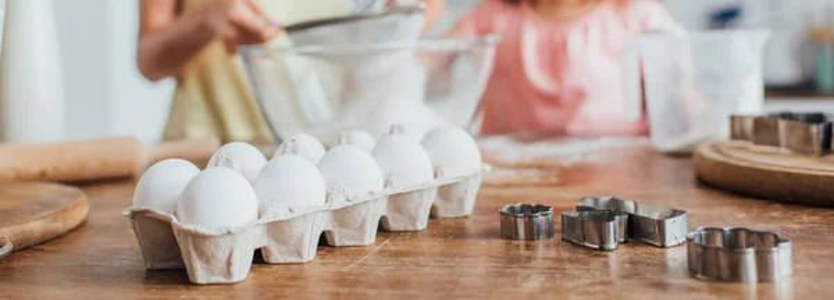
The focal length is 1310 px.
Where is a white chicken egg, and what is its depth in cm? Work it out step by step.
Pixel: (218, 200)
Edges: (180, 202), (256, 197)
Size in the image = sqrt((256 - 180)**2 + (202 - 197)**2) = 76 px
True size ~ 4.4 cm
Distance = focal length * true size / size in the image = 1310 * 4.4 / 76 = 75.8 cm
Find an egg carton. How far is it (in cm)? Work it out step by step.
Pixel: (295, 228)
Edges: (142, 253), (476, 195)
Size in the image = sqrt((476 - 142)**2 + (253 - 195)**2) = 339 px
True size ~ 20.5 cm
Distance = focal length * true size / size in the image = 1310 * 20.5 / 339 = 79.2 cm
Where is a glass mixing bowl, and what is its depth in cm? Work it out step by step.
Pixel: (371, 86)
Edges: (252, 89), (488, 78)
Size in the image = sqrt((488 - 252)**2 + (89 - 78)**2) = 236 px
True size ~ 21.3 cm
Distance = focal length * true size / size in the image = 1310 * 21.3 / 236 = 118.2 cm
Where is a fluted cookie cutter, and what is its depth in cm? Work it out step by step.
Pixel: (641, 220)
Edges: (577, 204), (685, 231)
Size in the image = sqrt((685 - 577)**2 + (231 - 204)**2) = 111 px
True size ~ 6.9 cm
Distance = focal length * true size / size in the image = 1310 * 6.9 / 111 = 81.4 cm
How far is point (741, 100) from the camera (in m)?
1.215
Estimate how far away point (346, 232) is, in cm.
83.8
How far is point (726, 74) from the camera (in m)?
1.215
